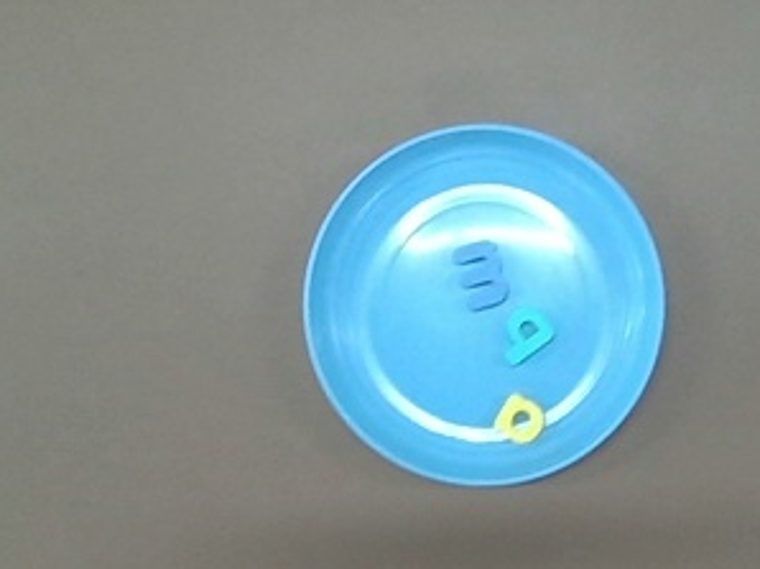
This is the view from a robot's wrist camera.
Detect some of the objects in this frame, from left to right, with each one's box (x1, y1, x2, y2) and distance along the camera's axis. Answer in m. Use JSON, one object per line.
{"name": "blue plate", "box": [303, 125, 666, 487], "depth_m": 0.556}
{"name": "blue letter", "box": [451, 240, 510, 311], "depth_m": 0.556}
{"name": "yellow letter", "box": [495, 393, 546, 444], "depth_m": 0.557}
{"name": "teal letter", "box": [505, 306, 556, 365], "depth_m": 0.557}

